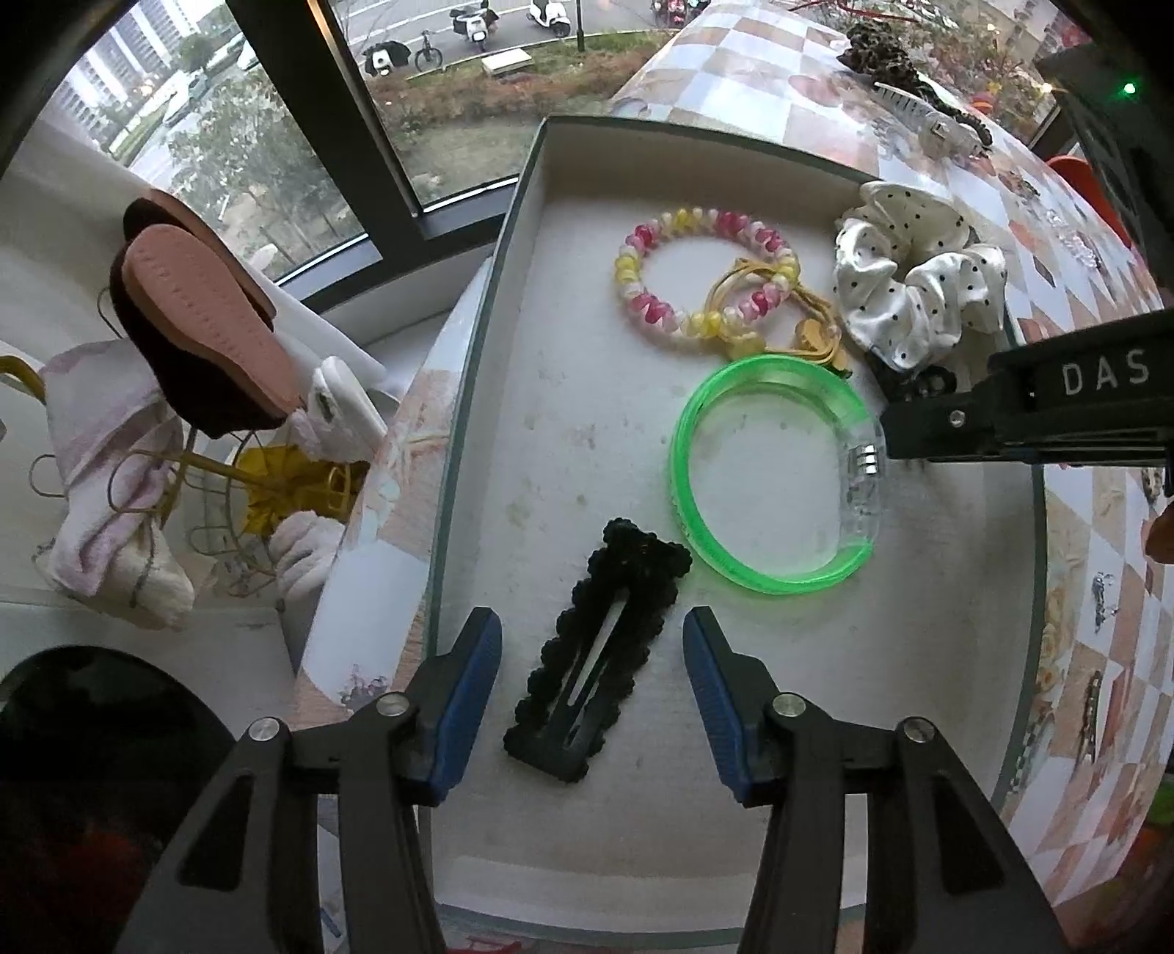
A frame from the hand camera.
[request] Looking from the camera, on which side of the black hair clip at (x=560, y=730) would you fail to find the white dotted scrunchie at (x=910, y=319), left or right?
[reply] left
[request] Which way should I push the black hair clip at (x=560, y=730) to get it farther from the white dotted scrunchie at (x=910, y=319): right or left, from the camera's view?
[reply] left
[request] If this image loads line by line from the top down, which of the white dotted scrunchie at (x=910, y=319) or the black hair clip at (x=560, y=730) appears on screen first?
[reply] the white dotted scrunchie
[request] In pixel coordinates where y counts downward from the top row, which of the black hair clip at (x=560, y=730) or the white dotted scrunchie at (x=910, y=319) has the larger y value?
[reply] the black hair clip
